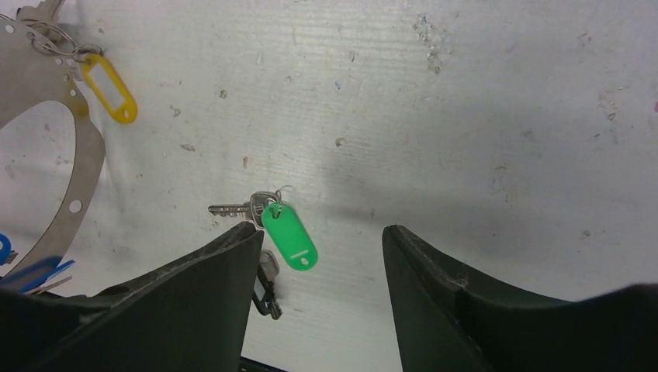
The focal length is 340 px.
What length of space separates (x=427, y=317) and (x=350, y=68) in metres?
0.14

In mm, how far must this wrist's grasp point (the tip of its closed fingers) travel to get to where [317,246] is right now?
69

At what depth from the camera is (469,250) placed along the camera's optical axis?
19.0 cm

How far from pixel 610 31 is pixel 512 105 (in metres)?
0.05

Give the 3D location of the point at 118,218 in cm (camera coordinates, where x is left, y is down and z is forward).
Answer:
(15.8, 2.5, 25.3)

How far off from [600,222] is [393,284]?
126 mm

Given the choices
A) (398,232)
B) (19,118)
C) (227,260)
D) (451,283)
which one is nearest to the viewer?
(451,283)

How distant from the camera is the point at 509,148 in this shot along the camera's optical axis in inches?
6.75

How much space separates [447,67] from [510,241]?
100mm

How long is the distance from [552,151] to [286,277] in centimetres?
17.1

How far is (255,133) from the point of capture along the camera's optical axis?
0.20 m

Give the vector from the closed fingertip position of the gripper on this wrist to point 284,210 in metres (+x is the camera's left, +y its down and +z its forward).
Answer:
(0.023, -0.003, 0.062)

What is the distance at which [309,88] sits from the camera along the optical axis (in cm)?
19.0

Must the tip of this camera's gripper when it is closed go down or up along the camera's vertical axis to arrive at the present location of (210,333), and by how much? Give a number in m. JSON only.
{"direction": "down", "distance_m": 0.020}

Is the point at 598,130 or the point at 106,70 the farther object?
the point at 106,70

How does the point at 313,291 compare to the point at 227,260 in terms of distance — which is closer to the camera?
the point at 227,260

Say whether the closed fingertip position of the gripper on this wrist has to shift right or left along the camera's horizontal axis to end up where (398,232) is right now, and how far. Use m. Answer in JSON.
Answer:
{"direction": "right", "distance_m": 0.029}

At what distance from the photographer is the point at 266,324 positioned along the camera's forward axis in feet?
0.80

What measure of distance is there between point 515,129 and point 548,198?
0.04 metres

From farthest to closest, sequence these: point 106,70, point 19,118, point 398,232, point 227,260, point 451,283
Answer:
point 19,118 > point 106,70 > point 398,232 > point 227,260 > point 451,283

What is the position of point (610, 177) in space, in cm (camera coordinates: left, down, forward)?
(-13.9, -0.4, 16.3)

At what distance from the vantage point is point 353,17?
0.17m

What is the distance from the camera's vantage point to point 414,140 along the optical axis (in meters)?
0.18

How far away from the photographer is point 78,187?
0.733ft

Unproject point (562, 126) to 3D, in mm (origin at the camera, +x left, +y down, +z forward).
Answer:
(-116, -29, 163)

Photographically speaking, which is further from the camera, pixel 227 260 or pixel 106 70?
pixel 106 70

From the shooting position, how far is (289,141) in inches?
7.92
